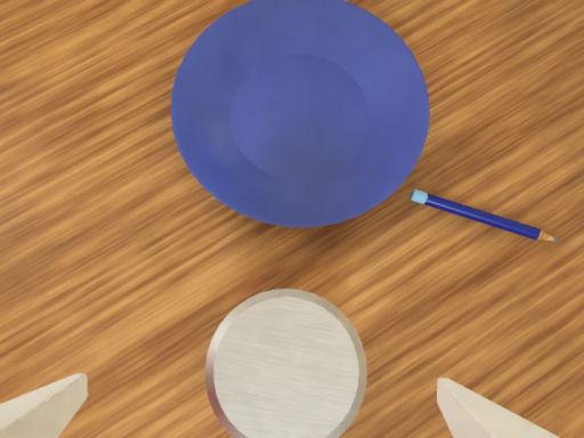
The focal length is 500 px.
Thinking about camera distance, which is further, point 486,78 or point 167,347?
point 486,78

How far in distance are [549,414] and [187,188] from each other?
0.276 metres

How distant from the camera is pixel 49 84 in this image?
36.6cm

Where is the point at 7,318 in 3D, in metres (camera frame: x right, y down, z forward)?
(-0.183, 0.064, 0.321)

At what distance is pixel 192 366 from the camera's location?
0.316m

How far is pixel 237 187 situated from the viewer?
33.1cm

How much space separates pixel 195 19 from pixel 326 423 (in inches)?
12.26

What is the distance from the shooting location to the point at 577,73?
37.5 centimetres

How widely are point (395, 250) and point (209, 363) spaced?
0.175 metres

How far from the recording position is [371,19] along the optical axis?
0.359 meters

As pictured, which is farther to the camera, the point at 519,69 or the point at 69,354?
the point at 519,69

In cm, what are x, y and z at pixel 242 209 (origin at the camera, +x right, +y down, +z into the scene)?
(-3.2, -0.6, 32.0)

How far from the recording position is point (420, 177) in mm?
351

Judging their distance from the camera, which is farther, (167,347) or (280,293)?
(167,347)

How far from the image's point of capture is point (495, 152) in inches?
14.07

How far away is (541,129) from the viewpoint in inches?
14.28

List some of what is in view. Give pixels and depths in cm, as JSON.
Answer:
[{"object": "plate", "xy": [300, 111], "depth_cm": 35.9}, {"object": "can", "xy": [285, 367], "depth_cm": 19.9}, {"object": "pen", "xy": [480, 216], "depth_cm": 33.6}]

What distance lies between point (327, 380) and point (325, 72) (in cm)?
24.2
